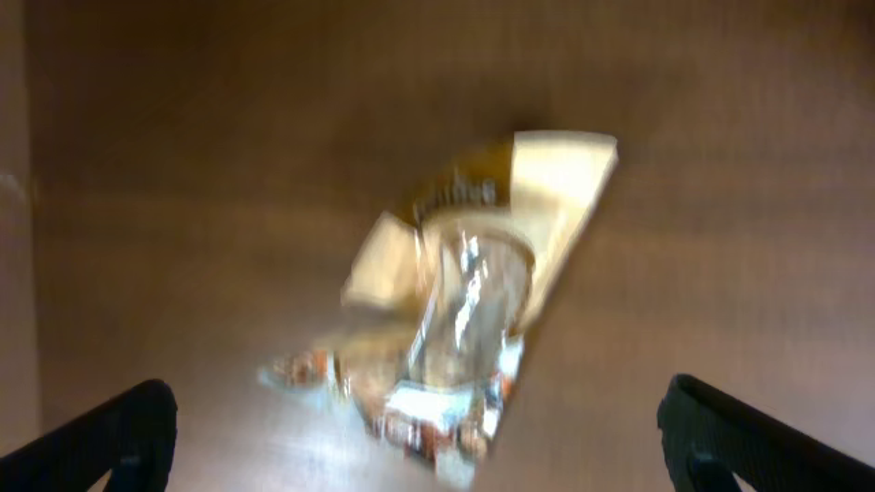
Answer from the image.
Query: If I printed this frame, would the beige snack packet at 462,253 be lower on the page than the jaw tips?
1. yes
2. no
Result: 2. no
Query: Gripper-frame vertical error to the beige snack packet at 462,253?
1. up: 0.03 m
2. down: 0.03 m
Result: 2. down: 0.03 m
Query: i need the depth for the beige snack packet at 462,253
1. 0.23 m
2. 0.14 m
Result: 1. 0.23 m
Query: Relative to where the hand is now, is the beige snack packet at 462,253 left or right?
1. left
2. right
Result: 2. right
